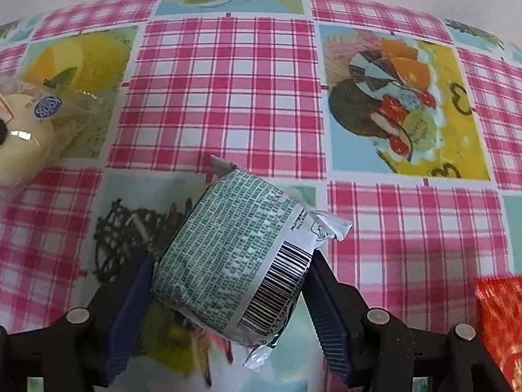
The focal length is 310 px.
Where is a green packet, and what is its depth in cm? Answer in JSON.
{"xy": [233, 267], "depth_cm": 10.7}
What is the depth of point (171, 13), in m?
0.224
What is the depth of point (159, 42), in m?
0.212
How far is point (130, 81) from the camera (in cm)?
20.1
